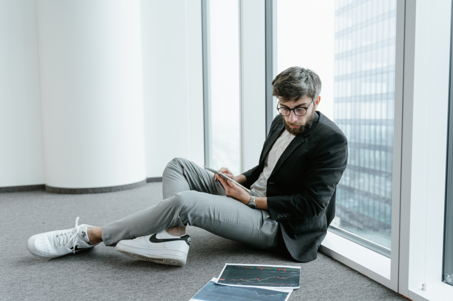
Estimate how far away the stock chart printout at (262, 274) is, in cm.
140.1
